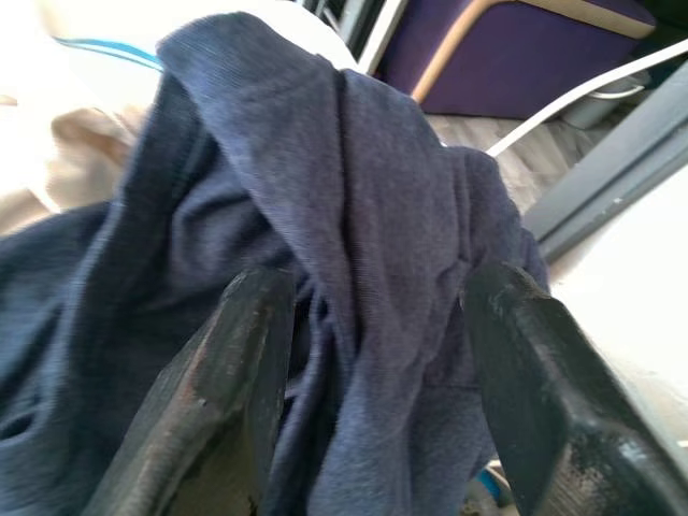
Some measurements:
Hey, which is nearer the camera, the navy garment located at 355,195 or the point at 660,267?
the navy garment located at 355,195
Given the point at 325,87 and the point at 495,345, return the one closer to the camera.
the point at 495,345
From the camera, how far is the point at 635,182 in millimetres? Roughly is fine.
approx. 514 mm
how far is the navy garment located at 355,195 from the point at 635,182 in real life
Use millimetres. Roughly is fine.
approx. 537 mm
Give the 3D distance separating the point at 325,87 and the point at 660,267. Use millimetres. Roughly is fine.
approx. 591 mm
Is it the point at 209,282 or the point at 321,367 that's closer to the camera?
the point at 321,367
